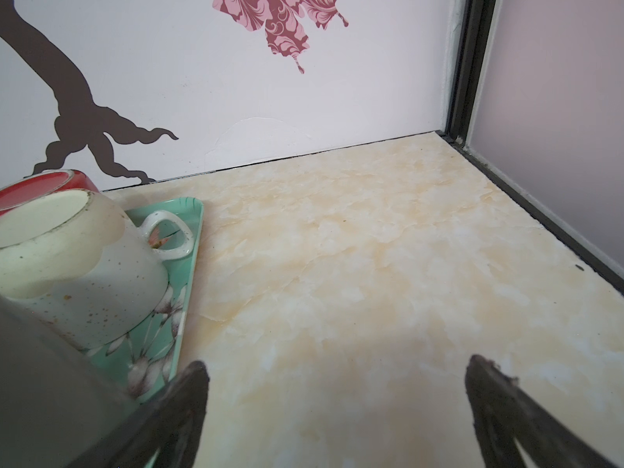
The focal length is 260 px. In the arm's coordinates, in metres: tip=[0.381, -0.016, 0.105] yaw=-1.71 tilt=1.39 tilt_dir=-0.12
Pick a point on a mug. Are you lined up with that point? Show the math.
Mug: at (64, 254)
Going straight down, the gripper lands at: (351, 454)
Error right in the image: about -0.178 m
Error up in the image: about 0.084 m
Image right, in the arm's axes = (cos(yaw), sin(yaw)) = (cos(-1.71), sin(-1.71)) = (-0.139, -0.990)
Image up, in the arm's axes = (-sin(yaw), cos(yaw)) = (0.990, -0.139)
Move = error right * image right + error up * image up = -0.178 * (-0.139, -0.990) + 0.084 * (0.990, -0.139) = (0.108, 0.165) m
Target = tip + move = (0.381, -0.016) + (0.108, 0.165) = (0.489, 0.149) m
Length of the move = sqrt(0.108^2 + 0.165^2) = 0.197 m
Lined up (within 0.02 m)? 0.197 >= 0.02, so no
